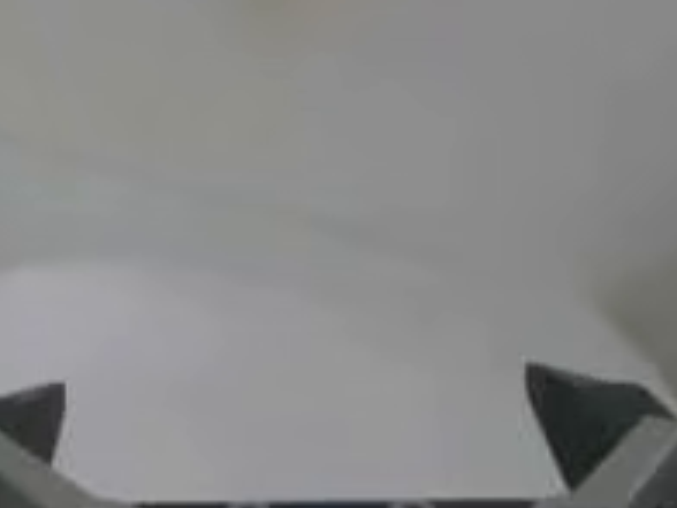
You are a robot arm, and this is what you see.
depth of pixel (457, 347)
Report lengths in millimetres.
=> 626mm
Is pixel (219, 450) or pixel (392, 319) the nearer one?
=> pixel (219, 450)
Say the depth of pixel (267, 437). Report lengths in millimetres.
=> 458mm
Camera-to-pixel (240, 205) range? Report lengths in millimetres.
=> 721mm
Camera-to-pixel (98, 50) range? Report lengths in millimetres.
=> 678mm
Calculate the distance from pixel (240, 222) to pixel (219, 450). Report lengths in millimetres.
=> 275mm
